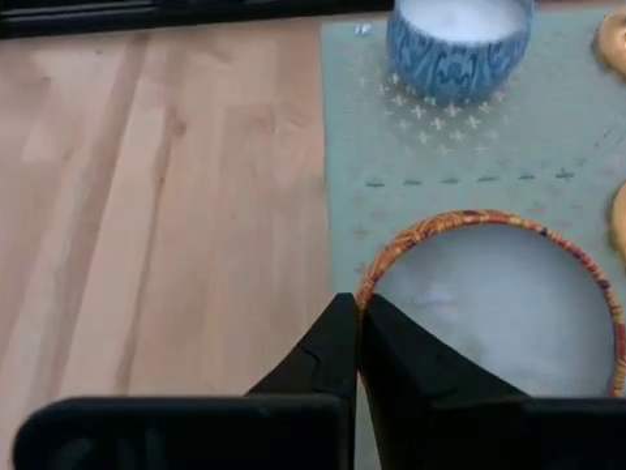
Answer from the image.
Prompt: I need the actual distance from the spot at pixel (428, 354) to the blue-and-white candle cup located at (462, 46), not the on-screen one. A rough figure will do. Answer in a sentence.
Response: My estimate is 144 mm.

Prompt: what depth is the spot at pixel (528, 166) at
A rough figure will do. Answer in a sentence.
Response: I'd say 180 mm.

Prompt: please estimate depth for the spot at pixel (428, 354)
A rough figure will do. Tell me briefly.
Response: Roughly 71 mm.

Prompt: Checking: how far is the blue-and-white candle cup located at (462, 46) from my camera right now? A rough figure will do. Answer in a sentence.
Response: It's about 170 mm away.

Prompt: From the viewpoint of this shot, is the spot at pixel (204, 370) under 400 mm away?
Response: yes

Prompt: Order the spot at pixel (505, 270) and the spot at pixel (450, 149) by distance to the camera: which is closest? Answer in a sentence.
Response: It's the spot at pixel (505, 270).

